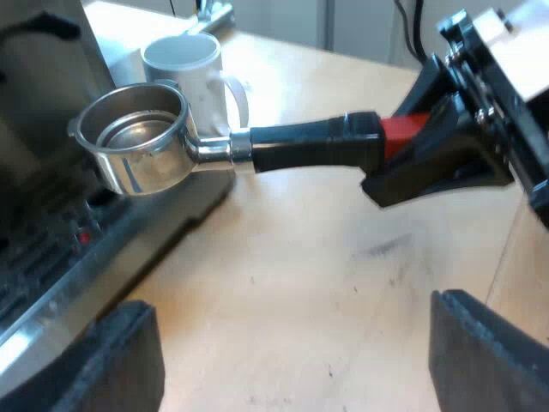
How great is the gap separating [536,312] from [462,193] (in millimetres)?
140

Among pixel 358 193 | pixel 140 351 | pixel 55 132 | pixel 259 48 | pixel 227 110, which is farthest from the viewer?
pixel 259 48

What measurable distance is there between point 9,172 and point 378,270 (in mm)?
317

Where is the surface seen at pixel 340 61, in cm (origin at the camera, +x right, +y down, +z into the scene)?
(8.0, -21.1, 70.0)

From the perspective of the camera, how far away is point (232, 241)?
466mm

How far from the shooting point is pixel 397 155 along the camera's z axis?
10.73 inches

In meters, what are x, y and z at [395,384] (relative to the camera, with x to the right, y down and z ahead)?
(0.079, 0.115, 0.364)

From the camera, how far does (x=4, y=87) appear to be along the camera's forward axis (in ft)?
1.332

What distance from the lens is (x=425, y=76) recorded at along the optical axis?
0.281m

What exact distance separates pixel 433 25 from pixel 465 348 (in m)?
1.309

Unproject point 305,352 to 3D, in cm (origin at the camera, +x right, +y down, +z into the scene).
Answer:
(1.8, 9.8, 38.4)

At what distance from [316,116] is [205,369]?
339mm

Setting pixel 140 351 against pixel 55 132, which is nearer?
pixel 140 351

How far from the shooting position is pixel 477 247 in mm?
454

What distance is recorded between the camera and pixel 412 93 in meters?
0.289

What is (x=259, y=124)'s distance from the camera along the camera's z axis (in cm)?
59.7

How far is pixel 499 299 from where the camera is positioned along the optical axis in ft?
1.358

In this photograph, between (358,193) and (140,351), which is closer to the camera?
(140,351)

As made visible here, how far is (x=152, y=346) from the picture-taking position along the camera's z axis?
111mm

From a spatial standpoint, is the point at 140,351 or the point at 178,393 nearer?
the point at 140,351

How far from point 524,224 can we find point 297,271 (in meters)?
0.212

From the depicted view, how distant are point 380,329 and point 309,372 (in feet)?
0.215

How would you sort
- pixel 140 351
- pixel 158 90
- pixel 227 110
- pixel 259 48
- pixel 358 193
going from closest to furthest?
pixel 140 351
pixel 158 90
pixel 358 193
pixel 227 110
pixel 259 48
